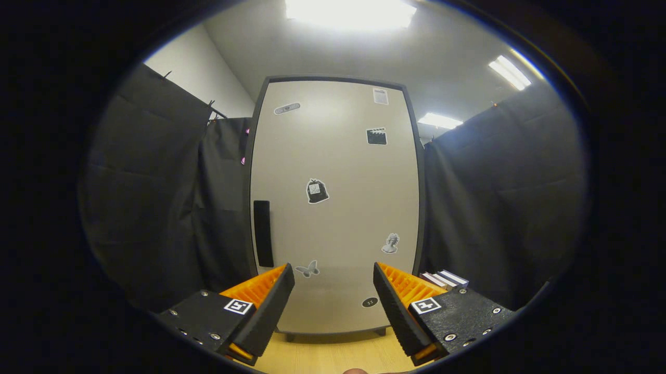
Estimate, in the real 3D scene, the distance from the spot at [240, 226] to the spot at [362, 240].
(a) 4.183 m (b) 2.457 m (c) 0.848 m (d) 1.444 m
c
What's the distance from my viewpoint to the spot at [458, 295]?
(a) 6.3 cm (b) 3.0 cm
a
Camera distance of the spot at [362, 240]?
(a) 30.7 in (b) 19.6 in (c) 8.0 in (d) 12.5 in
d
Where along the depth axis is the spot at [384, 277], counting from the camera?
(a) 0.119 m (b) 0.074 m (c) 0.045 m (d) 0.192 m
a
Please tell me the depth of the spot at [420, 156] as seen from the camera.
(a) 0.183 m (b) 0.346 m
b
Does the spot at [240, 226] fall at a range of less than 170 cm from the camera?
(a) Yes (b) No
a
